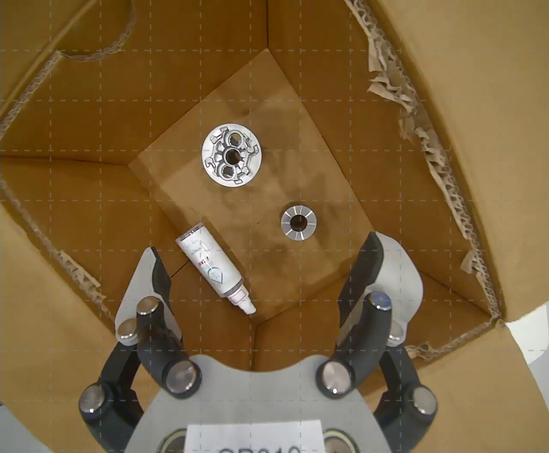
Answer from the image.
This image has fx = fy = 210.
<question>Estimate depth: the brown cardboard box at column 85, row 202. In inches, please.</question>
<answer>7.0</answer>
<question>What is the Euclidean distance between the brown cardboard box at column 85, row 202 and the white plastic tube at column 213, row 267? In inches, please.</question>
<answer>5.6</answer>
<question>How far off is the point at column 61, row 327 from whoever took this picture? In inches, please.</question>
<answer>5.4</answer>
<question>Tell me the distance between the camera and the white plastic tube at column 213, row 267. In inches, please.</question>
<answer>10.1</answer>
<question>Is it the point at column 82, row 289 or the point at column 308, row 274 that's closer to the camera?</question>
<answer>point at column 82, row 289</answer>
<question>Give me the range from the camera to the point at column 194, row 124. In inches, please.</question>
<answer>9.9</answer>
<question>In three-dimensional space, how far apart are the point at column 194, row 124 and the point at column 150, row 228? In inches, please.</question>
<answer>5.3</answer>
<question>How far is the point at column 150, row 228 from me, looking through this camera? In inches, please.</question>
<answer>9.3</answer>
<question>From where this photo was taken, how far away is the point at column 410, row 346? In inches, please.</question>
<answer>6.2</answer>
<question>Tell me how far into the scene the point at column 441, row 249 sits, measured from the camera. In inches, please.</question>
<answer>6.0</answer>
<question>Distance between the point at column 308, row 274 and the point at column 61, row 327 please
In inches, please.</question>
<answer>10.1</answer>
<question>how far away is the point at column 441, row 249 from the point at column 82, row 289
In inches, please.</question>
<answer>10.3</answer>
